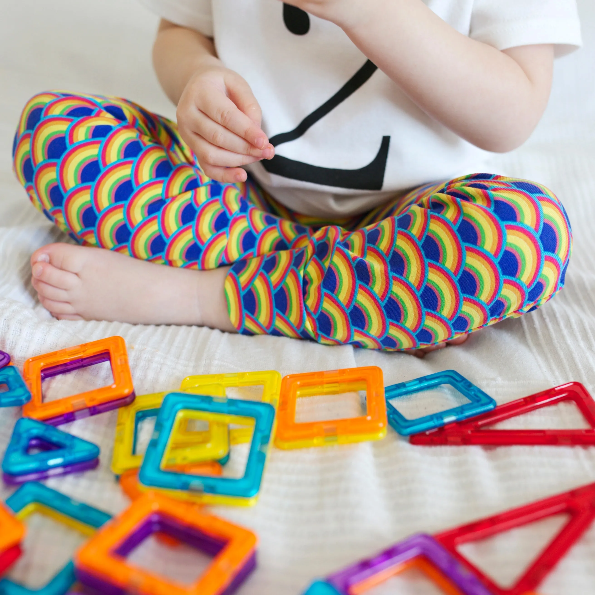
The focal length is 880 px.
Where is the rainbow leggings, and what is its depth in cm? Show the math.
Pixel: (288, 250)
Edge pixels: (17, 167), (554, 292)
Apparent span = sqrt((554 - 17)**2 + (292 - 167)**2) = 551 px
Real span ~ 38.0 cm
Depth = focal length * real span / apparent span = 880 * 38.0 / 551 = 60.7 cm
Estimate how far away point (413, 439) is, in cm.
49.5
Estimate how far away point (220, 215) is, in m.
0.636
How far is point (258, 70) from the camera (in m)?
0.686
